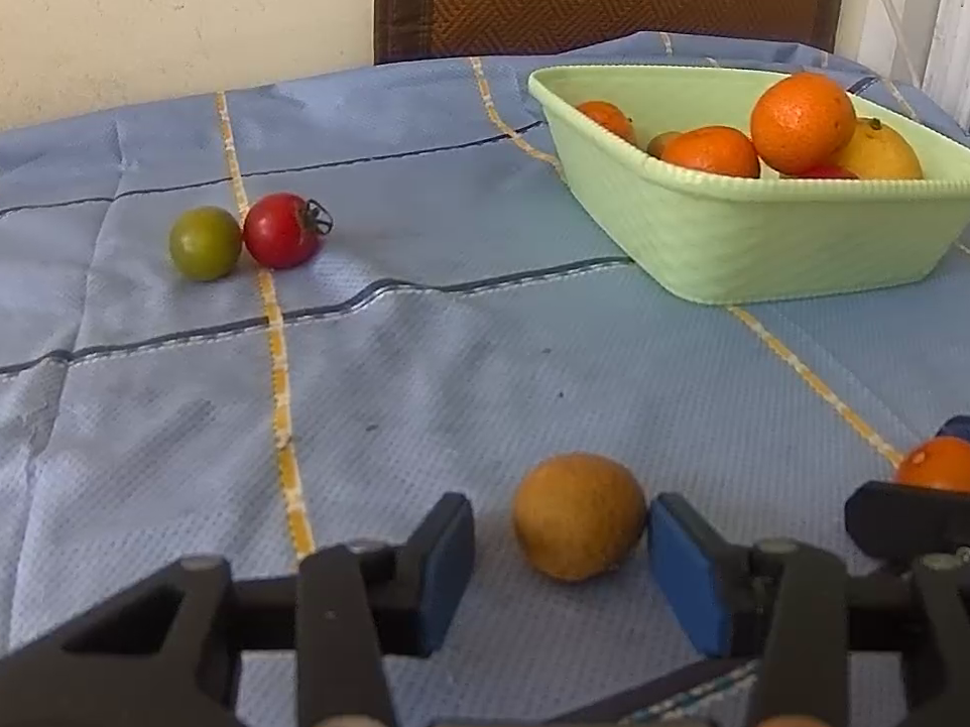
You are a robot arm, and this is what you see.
- can you tell me if the small orange @ (803, 120) is down or up from the pale green basket @ (718, 239) in the picture?
= up
- For the brown round fruit @ (579, 507) to end up at the green fruit @ (203, 243), does it shift right or left?
= left
- Is the brown round fruit @ (579, 507) narrow enough to be grasped by fingers that can open only to 5 cm? Reply YES or NO.
= YES.
